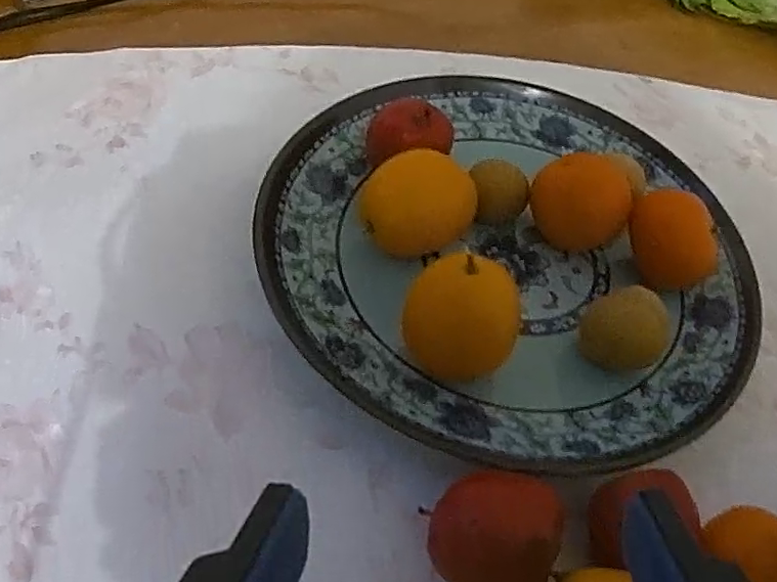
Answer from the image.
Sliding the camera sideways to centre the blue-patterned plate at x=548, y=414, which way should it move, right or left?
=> right
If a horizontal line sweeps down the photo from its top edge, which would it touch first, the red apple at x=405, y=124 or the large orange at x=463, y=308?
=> the red apple
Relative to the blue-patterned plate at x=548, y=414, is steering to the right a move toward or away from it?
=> toward
